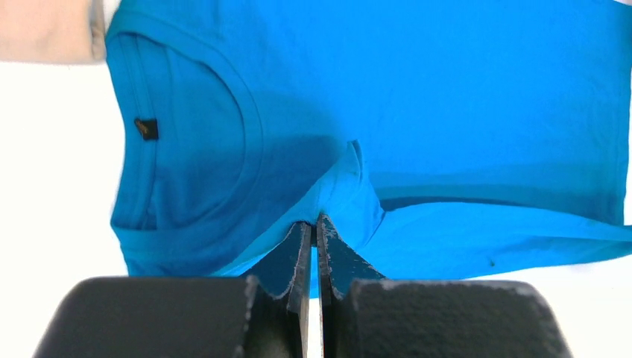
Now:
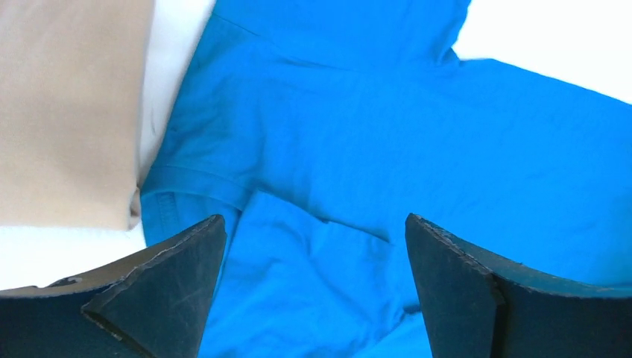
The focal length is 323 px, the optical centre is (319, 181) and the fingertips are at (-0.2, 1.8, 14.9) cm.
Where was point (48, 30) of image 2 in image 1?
out of view
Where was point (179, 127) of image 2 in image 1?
out of view
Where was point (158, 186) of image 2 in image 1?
[121, 25]
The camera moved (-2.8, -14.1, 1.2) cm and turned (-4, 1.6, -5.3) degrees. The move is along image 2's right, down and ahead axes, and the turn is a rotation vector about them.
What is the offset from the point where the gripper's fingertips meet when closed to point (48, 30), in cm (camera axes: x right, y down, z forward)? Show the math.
In image 1: out of view, so can't triangulate
Depth ≈ 17.0 cm
Right of the camera = (x - centre x) · depth / focal length = (48 - 319) · 17.0 / 323 = -14.3 cm
Down from the camera = (y - centre y) · depth / focal length = (30 - 181) · 17.0 / 323 = -7.9 cm
From the fingertips = (right, down, depth) - fingertips = (-14.3, -7.9, 17.0) - (-0.2, 1.8, 14.9) = (-14.1, -9.7, 2.1) cm
Between the fingers? no
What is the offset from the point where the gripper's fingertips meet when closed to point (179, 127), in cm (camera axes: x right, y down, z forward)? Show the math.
In image 1: out of view, so can't triangulate
Depth ≈ 22.7 cm
Right of the camera = (x - centre x) · depth / focal length = (179 - 319) · 22.7 / 323 = -9.8 cm
Down from the camera = (y - centre y) · depth / focal length = (127 - 181) · 22.7 / 323 = -3.8 cm
From the fingertips = (right, down, depth) - fingertips = (-9.8, -3.8, 22.7) - (-0.2, 1.8, 14.9) = (-9.6, -5.6, 7.8) cm
Between the fingers? no
